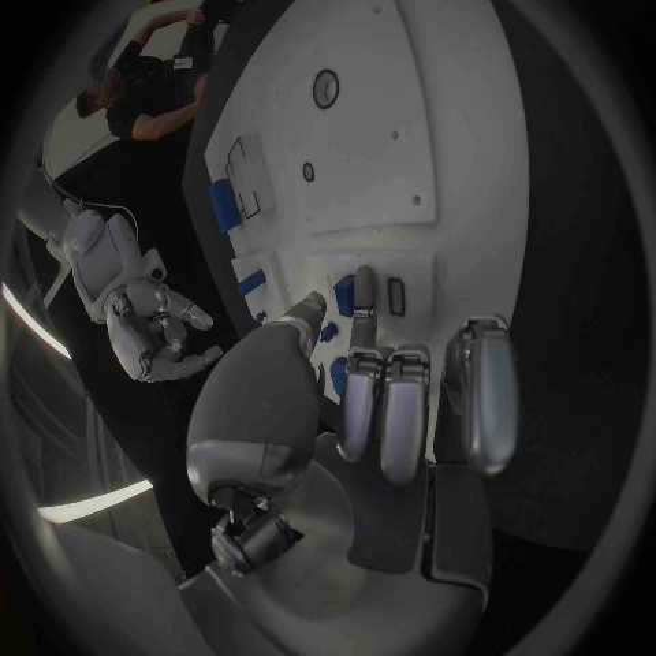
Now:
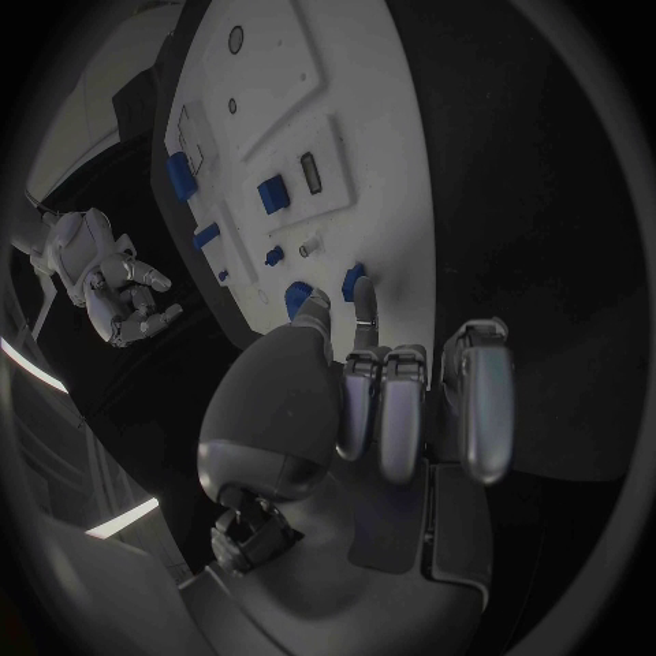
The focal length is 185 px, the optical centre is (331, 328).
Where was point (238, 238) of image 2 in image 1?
[286, 294]
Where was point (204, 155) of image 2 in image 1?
[260, 205]
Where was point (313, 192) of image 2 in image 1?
[394, 312]
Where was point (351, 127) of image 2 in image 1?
[450, 274]
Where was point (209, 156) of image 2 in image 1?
[267, 208]
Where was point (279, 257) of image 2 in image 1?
[333, 333]
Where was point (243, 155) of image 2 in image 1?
[315, 232]
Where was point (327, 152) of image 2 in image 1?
[421, 290]
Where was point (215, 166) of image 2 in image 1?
[269, 215]
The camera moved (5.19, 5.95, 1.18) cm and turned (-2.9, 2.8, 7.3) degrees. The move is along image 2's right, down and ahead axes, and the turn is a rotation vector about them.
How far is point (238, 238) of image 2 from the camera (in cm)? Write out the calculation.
Same point in image 1: (286, 294)
Lens distortion: too large to triangulate
Depth ≈ 22.6 cm
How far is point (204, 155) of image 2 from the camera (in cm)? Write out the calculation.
Same point in image 1: (260, 205)
Lens distortion: too large to triangulate
Depth ≈ 14.4 cm
